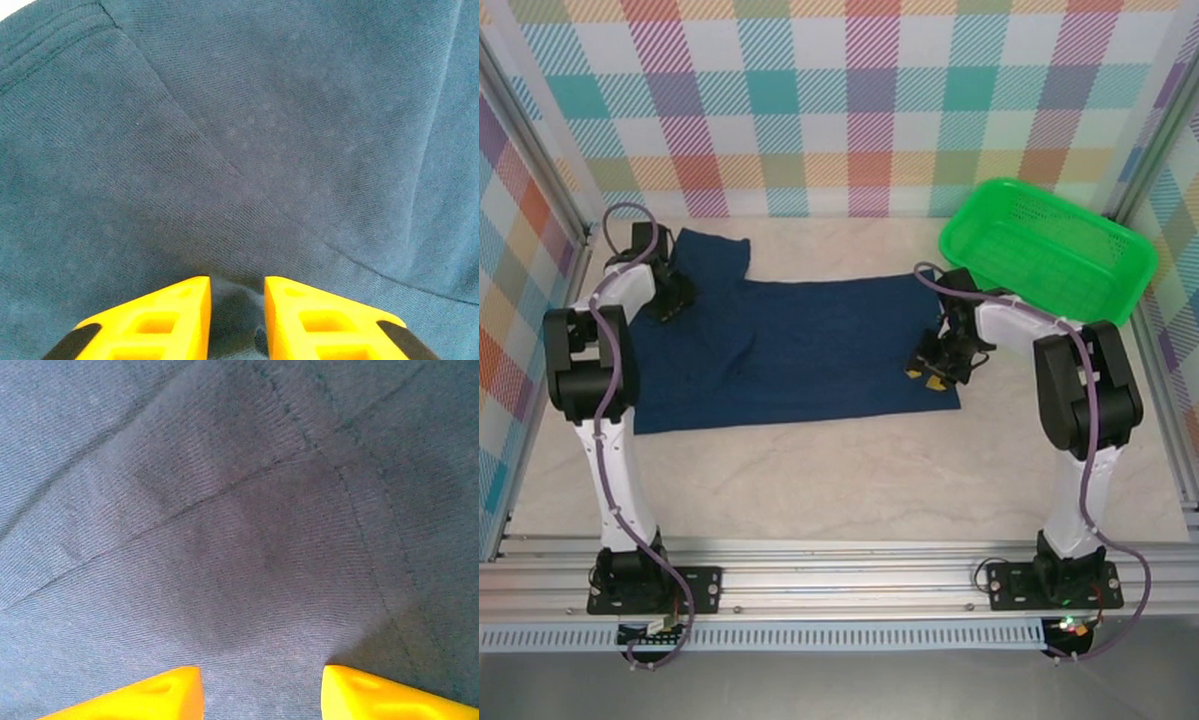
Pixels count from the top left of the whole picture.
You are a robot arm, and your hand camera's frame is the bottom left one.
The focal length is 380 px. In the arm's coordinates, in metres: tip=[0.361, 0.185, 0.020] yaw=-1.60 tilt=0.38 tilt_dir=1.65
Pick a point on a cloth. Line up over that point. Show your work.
Cloth: pixel (241, 503)
Going straight down, the gripper lands at: (273, 659)
Error right in the image ≈ -0.007 m
Error up in the image ≈ 0.045 m
Image right, in the arm's axes = (cos(yaw), sin(yaw)) = (cos(-1.60), sin(-1.60)) = (-0.029, -1.000)
Image up, in the arm's axes = (-sin(yaw), cos(yaw)) = (1.000, -0.029)
Move = error right × image right + error up × image up = -0.007 × (-0.029, -1.000) + 0.045 × (1.000, -0.029) = (0.045, 0.006) m
New position = tip + move = (0.361, 0.185) + (0.045, 0.006) = (0.406, 0.191) m
Length of the move = √(0.045² + 0.006²) = 0.045 m
Lined up before moving (within 0.02 m)? 0.045 ≥ 0.02, so no
